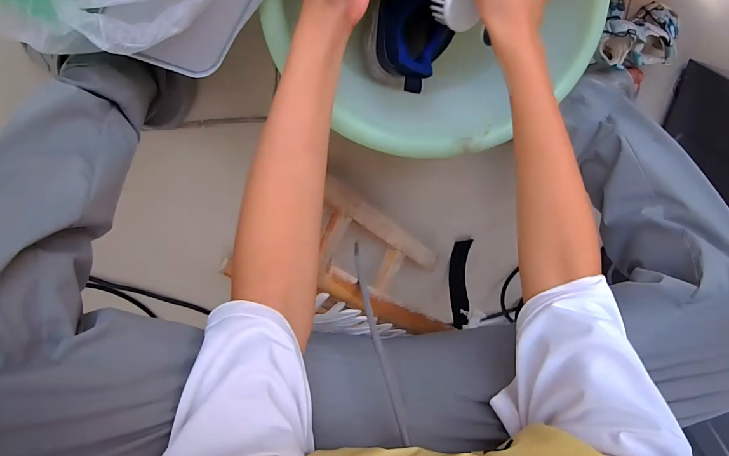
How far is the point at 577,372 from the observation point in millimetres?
213

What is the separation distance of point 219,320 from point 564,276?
0.831 ft

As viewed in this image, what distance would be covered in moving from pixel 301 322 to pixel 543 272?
19.0cm

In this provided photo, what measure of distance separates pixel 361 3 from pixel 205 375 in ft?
0.96

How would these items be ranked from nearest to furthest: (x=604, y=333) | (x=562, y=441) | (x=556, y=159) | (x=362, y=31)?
(x=562, y=441)
(x=604, y=333)
(x=556, y=159)
(x=362, y=31)

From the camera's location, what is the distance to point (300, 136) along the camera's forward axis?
0.904 ft

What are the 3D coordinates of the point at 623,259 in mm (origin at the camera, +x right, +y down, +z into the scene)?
(277, 41, 357)

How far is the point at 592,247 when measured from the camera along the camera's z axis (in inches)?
10.74

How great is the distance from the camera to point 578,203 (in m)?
0.27

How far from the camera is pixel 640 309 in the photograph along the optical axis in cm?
26.7

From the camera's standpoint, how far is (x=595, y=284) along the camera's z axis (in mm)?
254

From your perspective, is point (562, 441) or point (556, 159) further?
point (556, 159)

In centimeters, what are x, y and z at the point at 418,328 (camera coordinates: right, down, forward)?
(6.0, 11.7, 44.1)

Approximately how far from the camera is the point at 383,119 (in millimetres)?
393

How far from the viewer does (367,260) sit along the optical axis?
1.954ft

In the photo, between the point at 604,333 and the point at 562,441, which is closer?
the point at 562,441

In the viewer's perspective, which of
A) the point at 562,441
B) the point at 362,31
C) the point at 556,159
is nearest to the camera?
the point at 562,441

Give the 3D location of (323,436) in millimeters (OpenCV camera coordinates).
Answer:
(-37, 165, 277)

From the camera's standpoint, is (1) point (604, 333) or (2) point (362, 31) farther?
(2) point (362, 31)

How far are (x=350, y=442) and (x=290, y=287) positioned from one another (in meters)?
0.13

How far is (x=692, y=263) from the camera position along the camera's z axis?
0.25 m

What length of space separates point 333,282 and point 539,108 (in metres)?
0.24

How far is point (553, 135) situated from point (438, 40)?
0.556 ft
